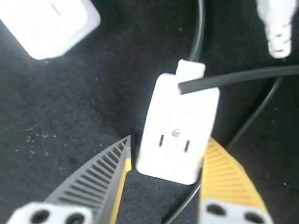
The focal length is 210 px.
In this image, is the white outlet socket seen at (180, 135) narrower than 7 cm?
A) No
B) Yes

B

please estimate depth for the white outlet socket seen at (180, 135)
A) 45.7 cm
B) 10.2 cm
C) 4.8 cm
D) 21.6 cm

B

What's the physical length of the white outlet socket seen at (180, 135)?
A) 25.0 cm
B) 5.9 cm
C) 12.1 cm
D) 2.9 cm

B

